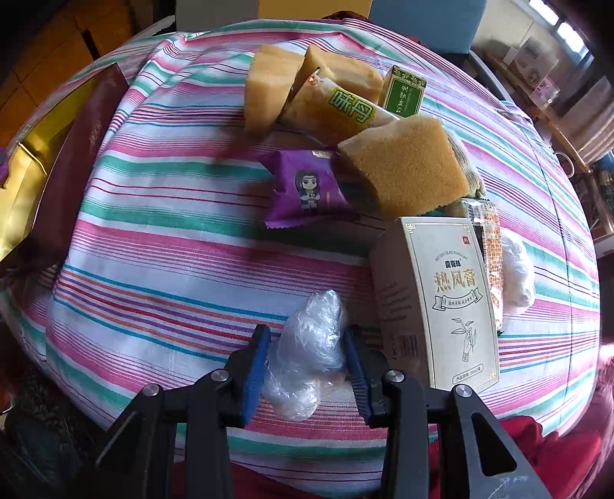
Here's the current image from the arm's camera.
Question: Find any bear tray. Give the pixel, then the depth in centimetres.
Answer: no bear tray visible

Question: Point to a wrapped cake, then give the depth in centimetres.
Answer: x=338, y=111, 14 centimetres

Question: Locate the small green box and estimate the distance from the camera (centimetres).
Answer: x=403, y=94, 13 centimetres

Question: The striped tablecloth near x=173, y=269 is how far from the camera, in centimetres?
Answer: roughly 14 centimetres

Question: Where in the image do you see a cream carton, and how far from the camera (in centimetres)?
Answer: x=441, y=303, 10 centimetres

